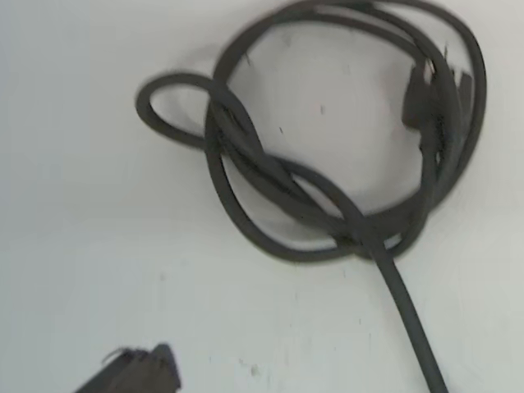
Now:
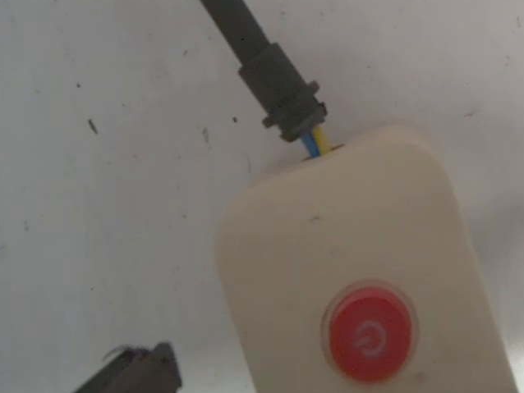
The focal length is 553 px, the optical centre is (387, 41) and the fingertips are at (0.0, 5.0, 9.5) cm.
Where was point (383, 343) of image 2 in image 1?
out of view
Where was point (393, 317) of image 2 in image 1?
out of view
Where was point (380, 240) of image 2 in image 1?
out of view
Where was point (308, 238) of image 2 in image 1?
out of view
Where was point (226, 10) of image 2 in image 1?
[430, 374]
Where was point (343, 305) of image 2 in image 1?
out of view
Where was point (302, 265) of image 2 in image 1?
out of view
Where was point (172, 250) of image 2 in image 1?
out of view
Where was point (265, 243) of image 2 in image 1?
out of view
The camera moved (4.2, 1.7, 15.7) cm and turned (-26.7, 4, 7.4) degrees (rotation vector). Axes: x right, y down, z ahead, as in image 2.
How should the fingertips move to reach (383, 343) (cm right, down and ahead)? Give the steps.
Same point in image 1: out of view, so can't triangulate
Depth by eye ≈ 10.6 cm
Right of the camera ≈ -0.1 cm
Down from the camera ≈ 5.4 cm
Offset = (right, down, depth) − fingertips = (-0.1, 5.4, 10.6) − (0.0, 5.0, 9.5) = (-0.1, 0.4, 1.1) cm
Between the fingers? maybe
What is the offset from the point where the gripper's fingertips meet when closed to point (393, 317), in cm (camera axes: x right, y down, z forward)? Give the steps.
Same point in image 1: out of view, so can't triangulate
Depth by eye ≈ 10.6 cm
Right of the camera ≈ 0.1 cm
Down from the camera ≈ 5.0 cm
Offset = (right, down, depth) − fingertips = (0.1, 5.0, 10.6) − (0.0, 5.0, 9.5) = (0.1, 0.0, 1.1) cm
Between the fingers? maybe
